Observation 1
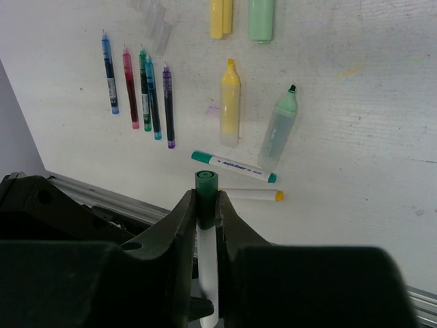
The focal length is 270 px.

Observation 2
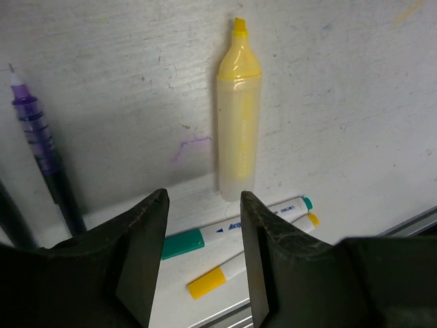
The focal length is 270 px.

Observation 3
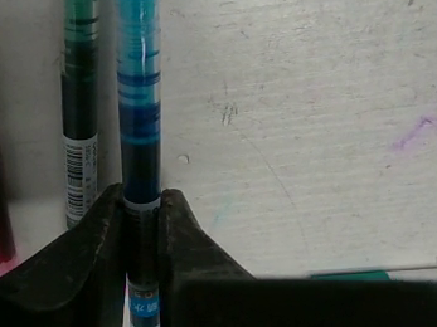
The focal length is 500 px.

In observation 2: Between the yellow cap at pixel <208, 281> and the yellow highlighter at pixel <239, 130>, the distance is 0.134m.
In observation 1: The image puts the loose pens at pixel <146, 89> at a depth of 0.375m.
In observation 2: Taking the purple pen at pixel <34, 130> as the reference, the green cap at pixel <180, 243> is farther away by 0.069m.
